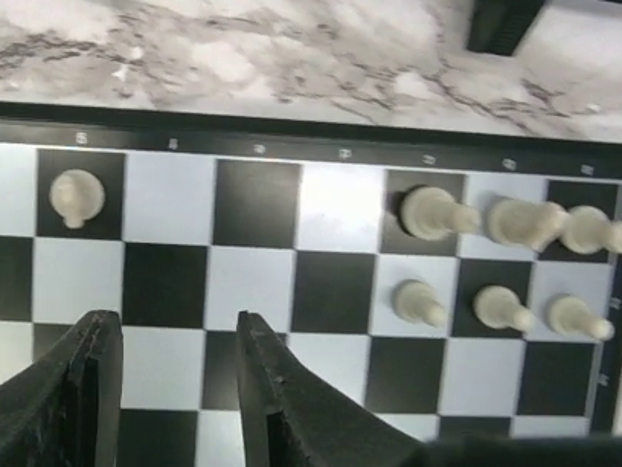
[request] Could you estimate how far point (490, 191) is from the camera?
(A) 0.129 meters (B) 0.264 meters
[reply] B
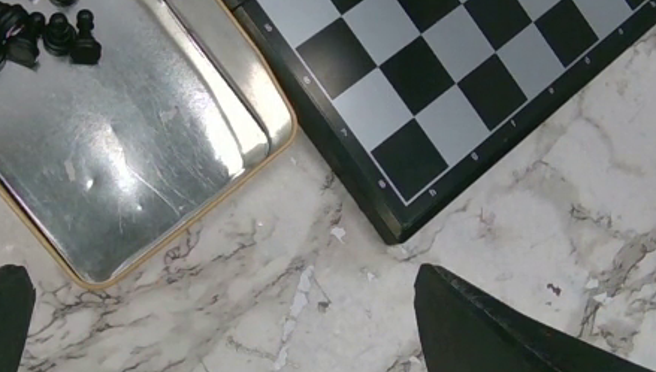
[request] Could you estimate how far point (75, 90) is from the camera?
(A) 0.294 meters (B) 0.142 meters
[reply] A
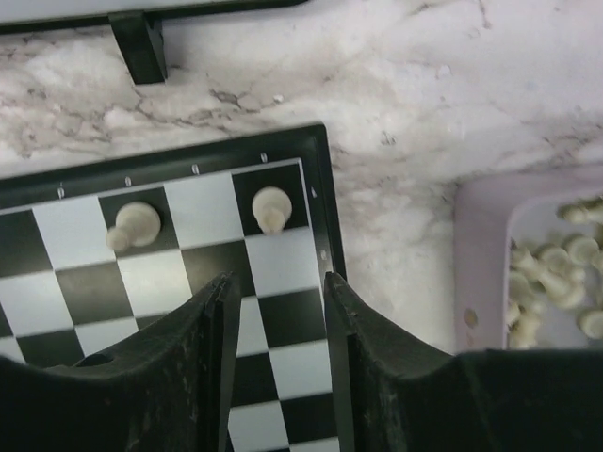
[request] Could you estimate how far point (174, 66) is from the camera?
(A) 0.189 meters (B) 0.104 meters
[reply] A
